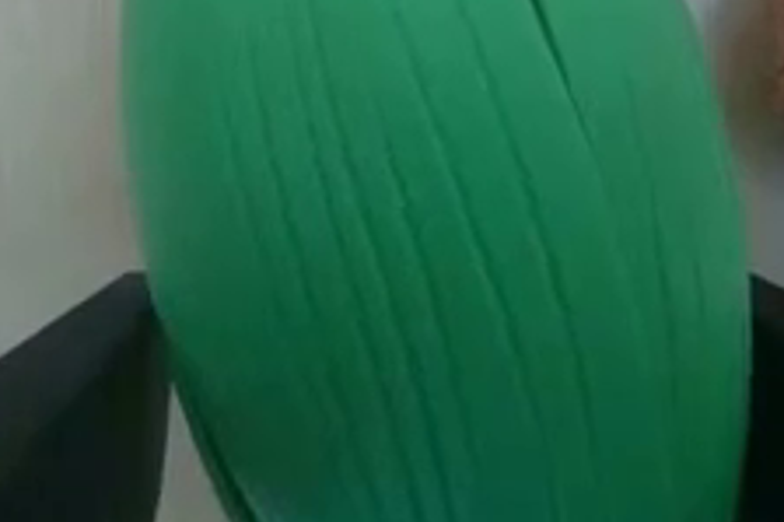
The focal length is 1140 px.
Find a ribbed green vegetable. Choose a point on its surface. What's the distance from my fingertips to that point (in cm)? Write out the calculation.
Where the fingertips would meet: pixel (434, 310), depth ≈ 10.9 cm
Ribbed green vegetable: pixel (425, 120), depth ≈ 7.5 cm
Forward = object depth - fingertip depth = 7.5 - 10.9 = -3.4 cm
Right of the fingertips ≈ -0.4 cm
Down from the fingertips ≈ -1.8 cm
Straight-line distance = √(forward² + right² + down²) = √((-3.4)² + (-0.4)² + (-1.8)²) = 3.9 cm
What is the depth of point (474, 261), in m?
0.07
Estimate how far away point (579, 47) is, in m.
0.07
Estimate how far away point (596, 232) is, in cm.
7.4
